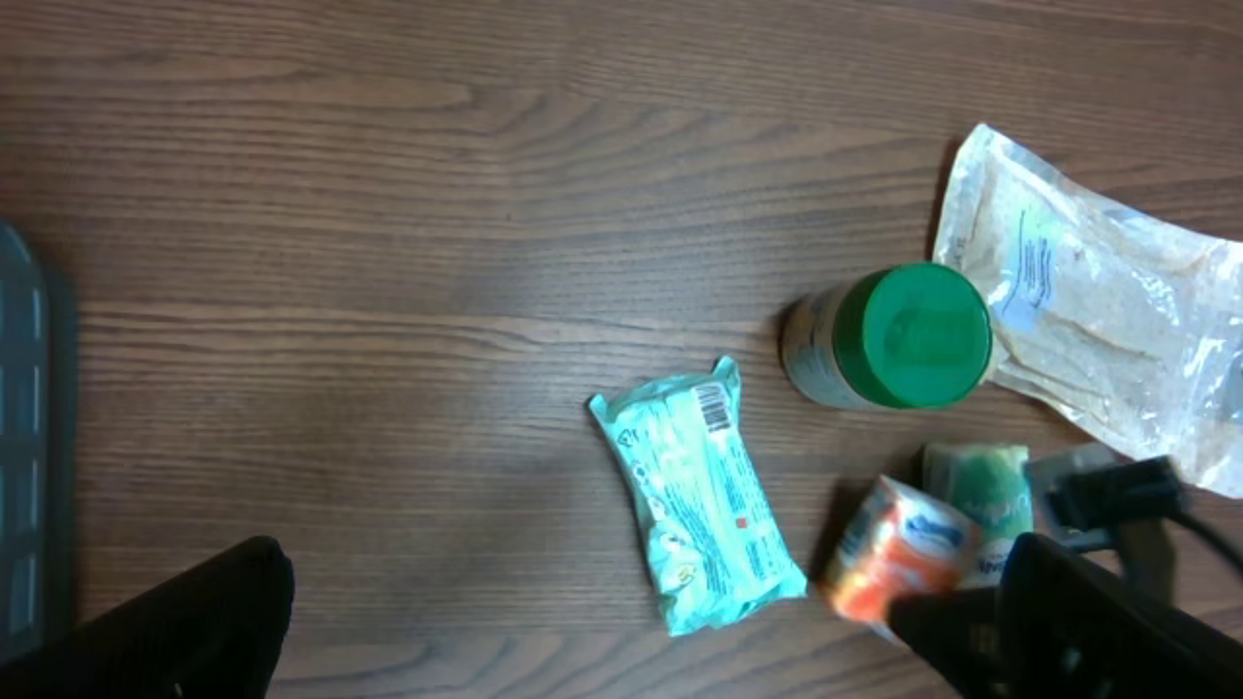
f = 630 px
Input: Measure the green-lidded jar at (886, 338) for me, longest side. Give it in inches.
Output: 3.8
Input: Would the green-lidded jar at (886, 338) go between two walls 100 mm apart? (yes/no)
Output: yes
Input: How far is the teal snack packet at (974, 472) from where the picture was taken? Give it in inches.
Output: 13.4
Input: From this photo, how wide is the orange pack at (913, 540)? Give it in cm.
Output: 5.7
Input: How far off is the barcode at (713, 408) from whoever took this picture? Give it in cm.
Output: 32.0
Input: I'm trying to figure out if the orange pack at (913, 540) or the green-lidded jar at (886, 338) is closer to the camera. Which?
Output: green-lidded jar
